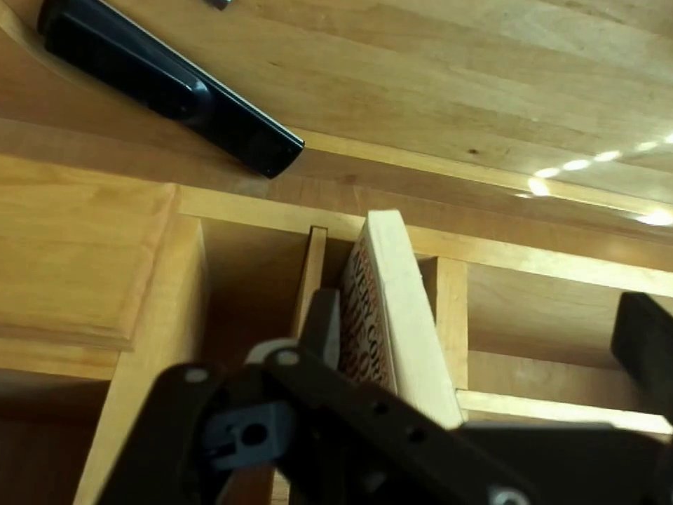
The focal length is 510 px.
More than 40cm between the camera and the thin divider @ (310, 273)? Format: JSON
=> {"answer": false}
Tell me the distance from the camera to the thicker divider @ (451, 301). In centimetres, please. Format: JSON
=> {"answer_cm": 27.3}
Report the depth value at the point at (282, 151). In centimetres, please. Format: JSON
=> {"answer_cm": 41.9}
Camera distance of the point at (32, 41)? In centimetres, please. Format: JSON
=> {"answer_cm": 38.1}
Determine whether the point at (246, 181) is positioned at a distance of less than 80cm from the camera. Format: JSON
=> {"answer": true}
